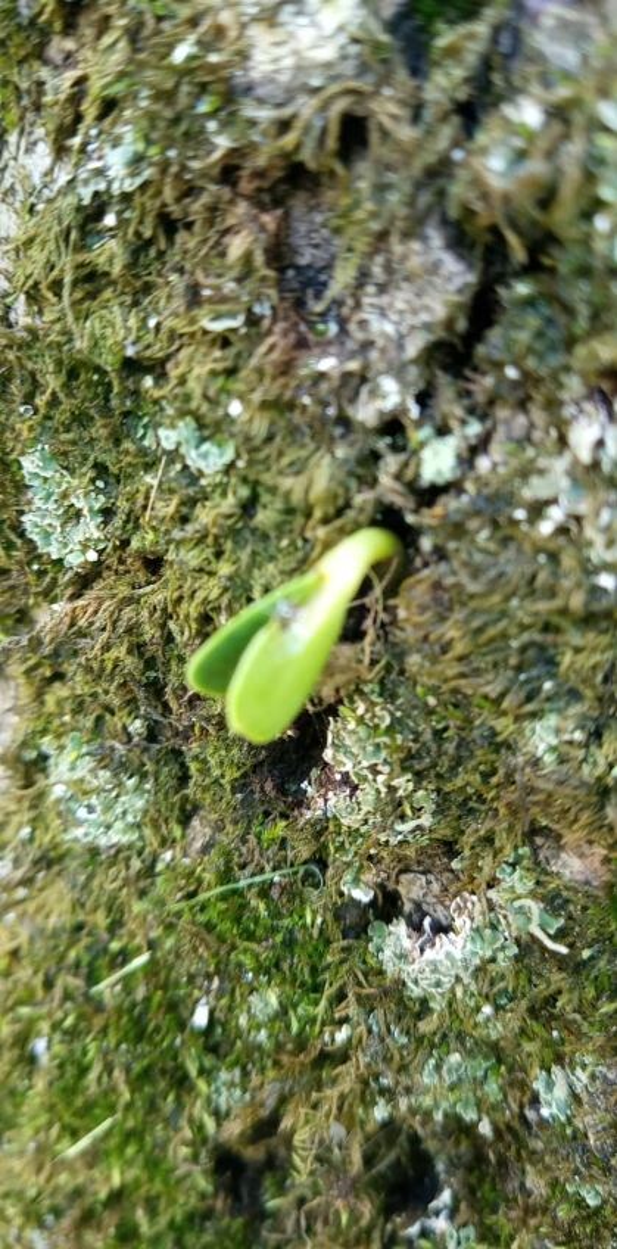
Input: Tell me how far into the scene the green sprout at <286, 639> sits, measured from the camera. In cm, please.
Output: Around 8.2 centimeters.
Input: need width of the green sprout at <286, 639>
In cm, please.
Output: Looks like 0.6 centimeters.
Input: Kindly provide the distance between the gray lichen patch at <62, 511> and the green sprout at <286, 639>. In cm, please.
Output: It's about 2.8 centimeters.
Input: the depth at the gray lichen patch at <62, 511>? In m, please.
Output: Roughly 0.102 meters.
